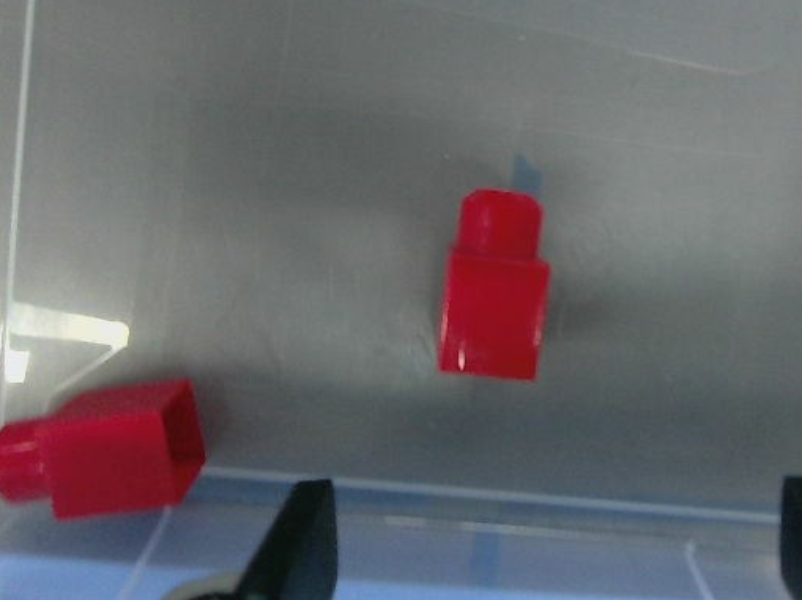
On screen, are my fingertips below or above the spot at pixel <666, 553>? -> Above
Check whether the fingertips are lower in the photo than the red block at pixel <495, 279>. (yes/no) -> Yes
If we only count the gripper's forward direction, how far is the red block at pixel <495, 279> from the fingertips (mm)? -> 71
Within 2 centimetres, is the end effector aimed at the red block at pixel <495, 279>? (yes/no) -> No
